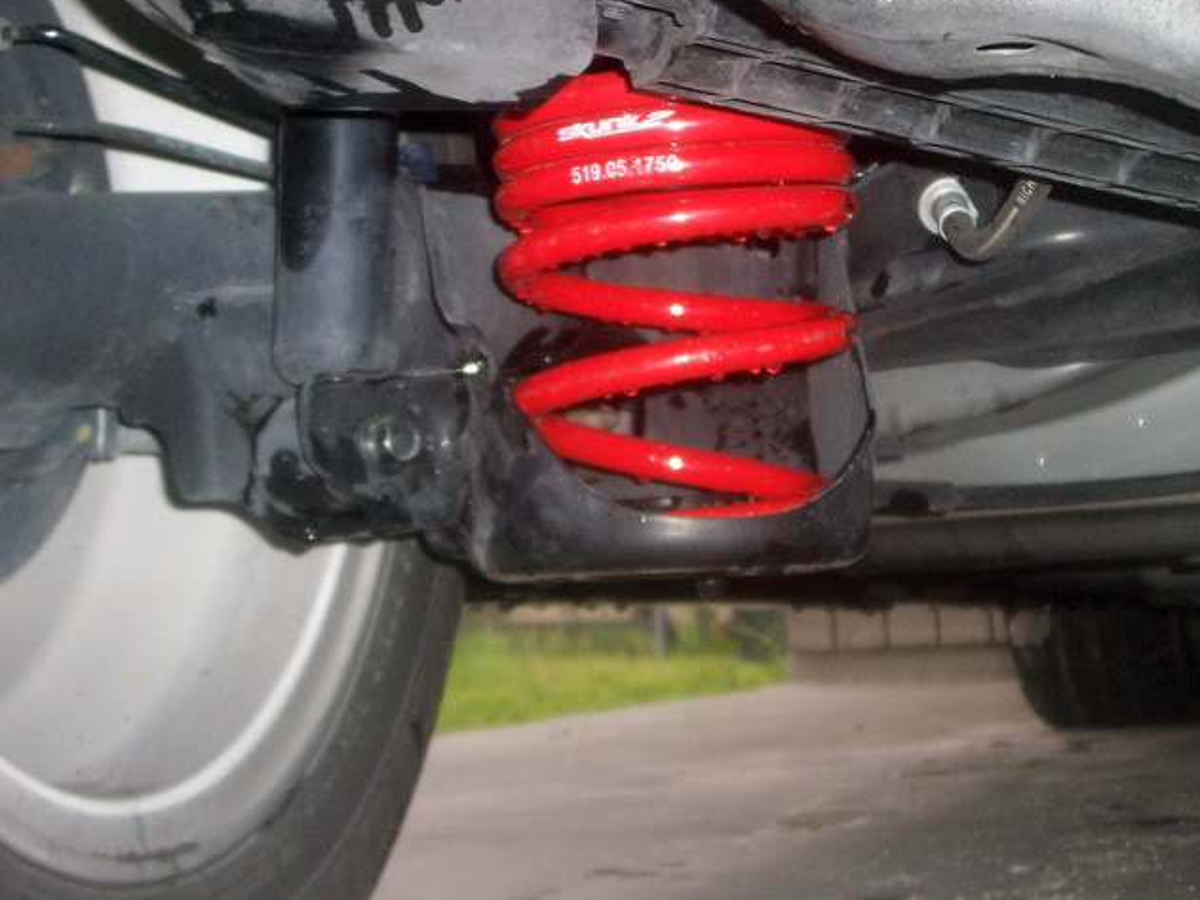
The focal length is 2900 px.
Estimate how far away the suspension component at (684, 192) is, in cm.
86.5
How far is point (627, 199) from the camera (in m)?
0.812
